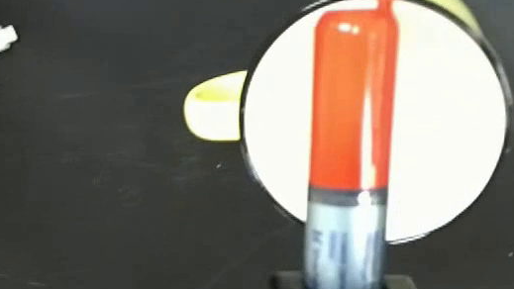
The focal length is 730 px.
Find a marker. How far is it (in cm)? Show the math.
Position in the image: (358, 34)
Endpoints: (309, 196), (387, 201)
Apparent span = sqrt((387 - 309)**2 + (201 - 196)**2) = 78 px
Physical span ~ 1.7 cm
Distance from the camera = focal length * physical span / apparent span = 730 * 1.7 / 78 = 15.9 cm
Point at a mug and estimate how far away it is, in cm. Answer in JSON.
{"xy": [248, 108], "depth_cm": 27.6}
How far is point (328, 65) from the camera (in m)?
0.151
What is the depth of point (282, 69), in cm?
26.4
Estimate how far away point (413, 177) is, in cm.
26.5
